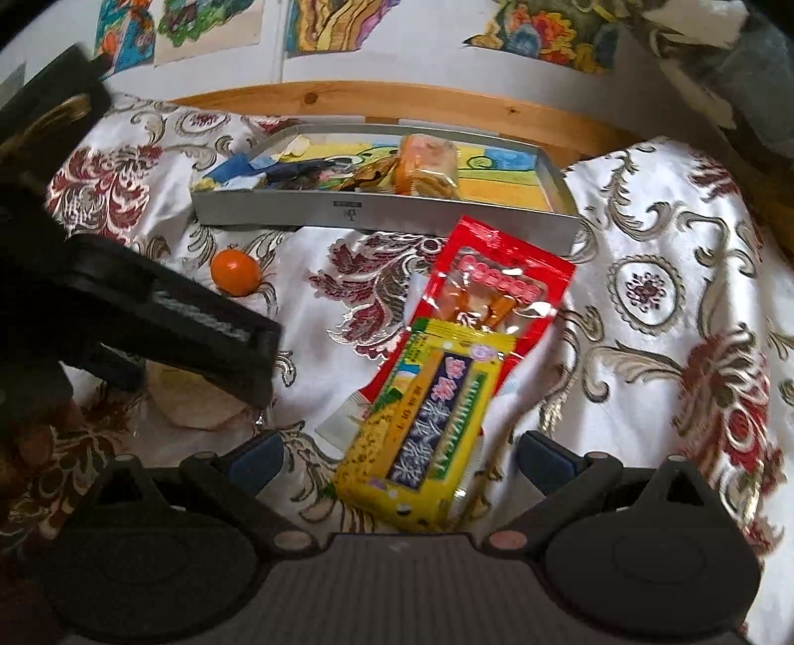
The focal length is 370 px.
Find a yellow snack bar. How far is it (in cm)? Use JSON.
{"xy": [406, 460], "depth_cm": 15.2}
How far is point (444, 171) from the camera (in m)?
0.270
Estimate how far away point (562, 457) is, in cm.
9.6
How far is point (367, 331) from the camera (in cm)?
23.4
